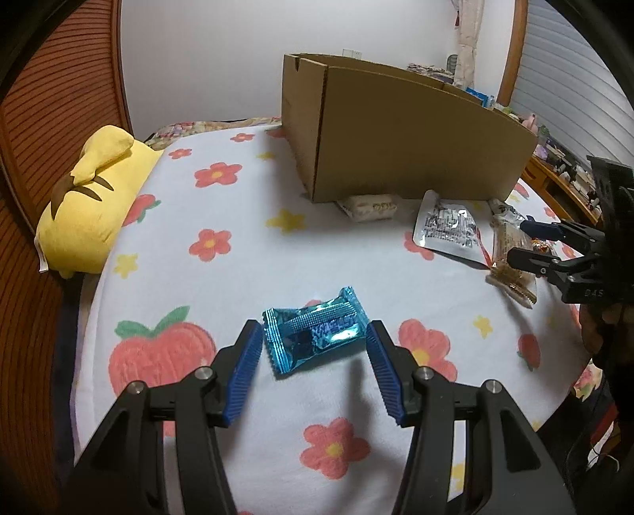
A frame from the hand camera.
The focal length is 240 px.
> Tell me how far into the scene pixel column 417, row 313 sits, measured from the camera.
Roughly 0.155 m.
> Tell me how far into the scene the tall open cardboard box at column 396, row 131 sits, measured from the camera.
Roughly 0.169 m.
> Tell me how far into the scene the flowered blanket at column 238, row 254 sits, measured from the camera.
Roughly 0.174 m.
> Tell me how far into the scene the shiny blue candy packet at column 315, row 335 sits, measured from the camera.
Roughly 0.127 m.
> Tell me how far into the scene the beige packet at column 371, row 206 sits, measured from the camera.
Roughly 0.203 m.
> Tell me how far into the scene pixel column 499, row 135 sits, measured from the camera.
Roughly 0.179 m.
